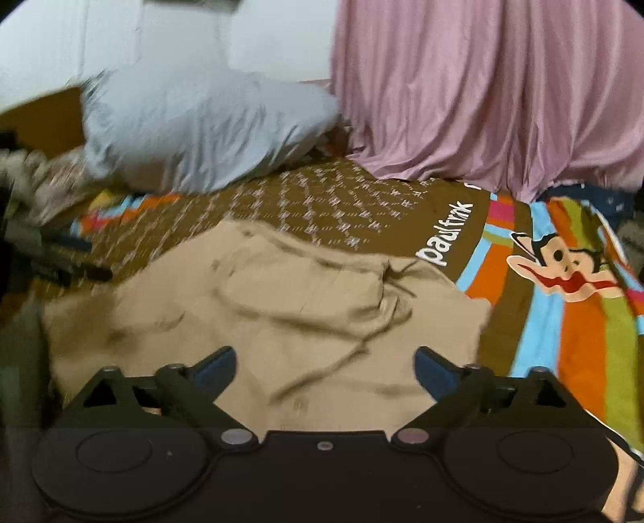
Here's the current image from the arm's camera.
Give me the depth of point (229, 103).
A) 11.8 centimetres
B) 22.9 centimetres
C) 44.5 centimetres
D) 86.5 centimetres
D

What is the depth value of point (352, 146)?
A) 52.3 centimetres
B) 141.3 centimetres
C) 86.0 centimetres
D) 31.8 centimetres
B

Camera distance of point (315, 369)?
A) 110.8 centimetres
B) 18.0 centimetres
C) 60.4 centimetres
D) 32.9 centimetres
D

Calculate the distance from point (552, 108) to point (308, 209).
A) 215.6 centimetres
B) 59.8 centimetres
C) 113.5 centimetres
C

Which is farther from the spot the photo was taken from, point (256, 50) or point (228, 128)?
A) point (256, 50)
B) point (228, 128)
A

So how far is point (256, 50) from point (352, 146)?
A) 196.4 centimetres
B) 94.2 centimetres
C) 409.6 centimetres
B

What's the camera's distance to point (552, 108)?
A) 83.4 centimetres
B) 149.3 centimetres
A

Tell me how far into the scene point (308, 209) sits, measured from the camera.
A) 36.4 centimetres
B) 77.3 centimetres
B

